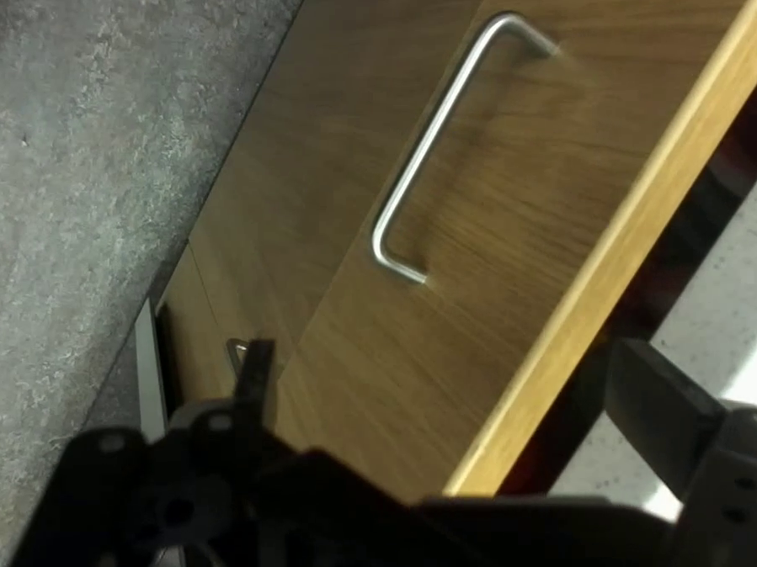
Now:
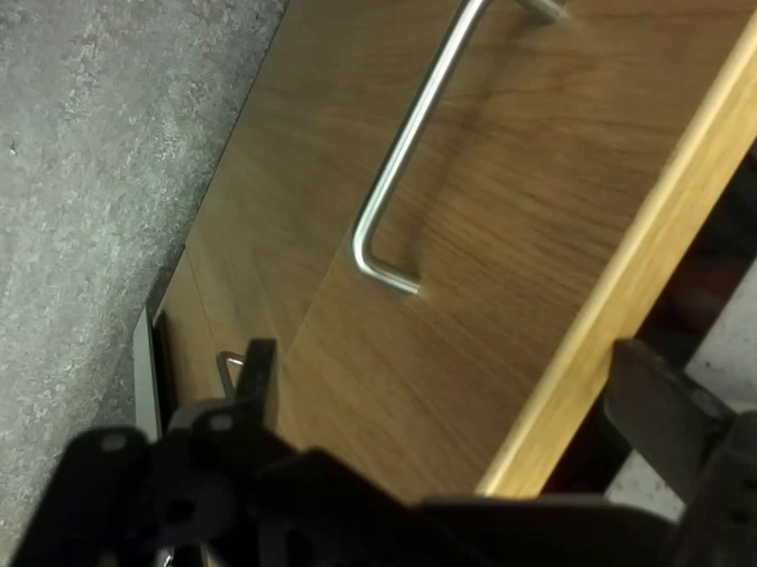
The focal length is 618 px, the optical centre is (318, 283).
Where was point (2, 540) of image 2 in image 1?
out of view
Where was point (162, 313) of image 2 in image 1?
[164, 304]
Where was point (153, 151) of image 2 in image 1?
[160, 149]
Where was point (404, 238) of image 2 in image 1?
[413, 235]
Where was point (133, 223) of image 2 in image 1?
[137, 217]
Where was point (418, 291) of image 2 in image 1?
[426, 281]
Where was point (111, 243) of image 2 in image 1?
[115, 235]
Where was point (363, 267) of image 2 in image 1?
[379, 258]
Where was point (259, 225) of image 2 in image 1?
[266, 223]
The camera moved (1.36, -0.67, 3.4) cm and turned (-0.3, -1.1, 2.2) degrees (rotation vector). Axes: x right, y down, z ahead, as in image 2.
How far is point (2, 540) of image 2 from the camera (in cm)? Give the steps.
In image 1: out of view, so can't triangulate
Estimated depth ~ 104.3 cm
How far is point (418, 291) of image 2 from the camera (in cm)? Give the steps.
In image 1: (426, 281)
Lens distortion: small
With the camera's turn undone = (426, 281) rotated by (0.3, 1.1, -2.2) degrees = (438, 273)
Parallax in x = 438 - 418 = 20 px
Pixels from centre = 438 - 318 = 120 px
Depth = (focal length * move right - pixels from centre * move ahead) / parallax = (618 * 1.36 - 120 * 3.4) / 20 = (840.48 - 408) / 20 = 432.48 / 20 = 21.6 cm
